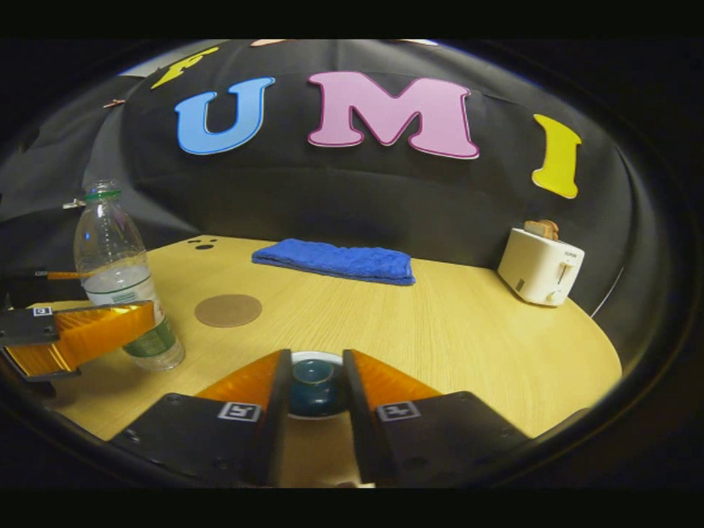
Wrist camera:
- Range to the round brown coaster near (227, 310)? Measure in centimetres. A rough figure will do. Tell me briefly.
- The round brown coaster near (227, 310) sits about 26 cm away.
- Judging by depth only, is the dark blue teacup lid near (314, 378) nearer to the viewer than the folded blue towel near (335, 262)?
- Yes.
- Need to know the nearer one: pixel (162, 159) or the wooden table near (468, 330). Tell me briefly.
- The wooden table near (468, 330), by the look of it.
